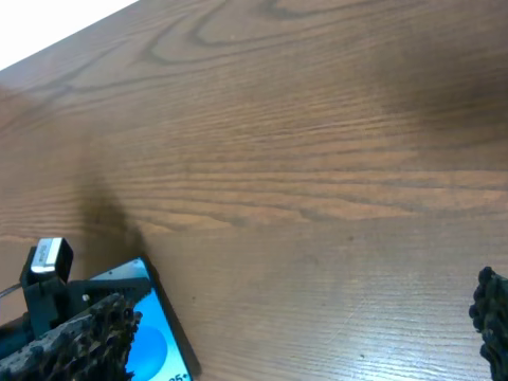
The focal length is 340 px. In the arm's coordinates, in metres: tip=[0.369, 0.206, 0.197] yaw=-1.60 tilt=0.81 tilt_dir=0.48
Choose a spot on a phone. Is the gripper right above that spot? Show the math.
Phone: pixel (158, 363)
Where the gripper would land: (408, 291)
Gap right in the picture ≈ -0.253 m
Gap up in the picture ≈ -0.076 m
Picture right, in the arm's axes = (cos(yaw), sin(yaw)) = (cos(-1.60), sin(-1.60)) = (-0.029, -1.000)
Picture up, in the arm's axes = (-sin(yaw), cos(yaw)) = (1.000, -0.029)
Move = gap right × picture right + gap up × picture up = -0.253 × (-0.029, -1.000) + (-0.076) × (1.000, -0.029) = (-0.069, 0.255) m
Target = tip + move = (0.369, 0.206) + (-0.069, 0.255) = (0.300, 0.461) m
Length of the move = √((-0.069)² + 0.255²) = 0.264 m
Lined up (within 0.02 m)? 0.264 ≥ 0.02, so no
